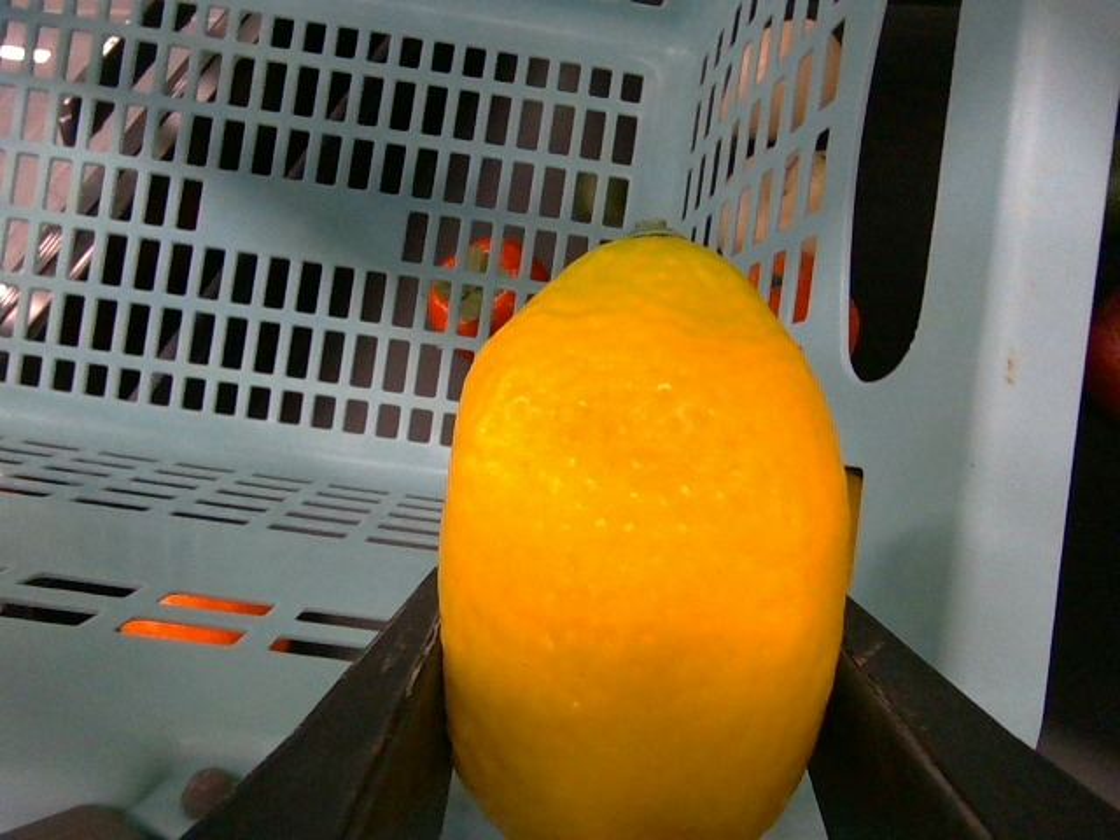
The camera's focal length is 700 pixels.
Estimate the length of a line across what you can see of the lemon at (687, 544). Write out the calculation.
Physical span: about 4.3 cm
Edge pixels: (443, 521), (851, 560)
Span in the image = sqrt((851 - 443)^2 + (560 - 521)^2) = 410 px
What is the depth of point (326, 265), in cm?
30.1
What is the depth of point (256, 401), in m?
0.31
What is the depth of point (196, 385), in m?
0.30
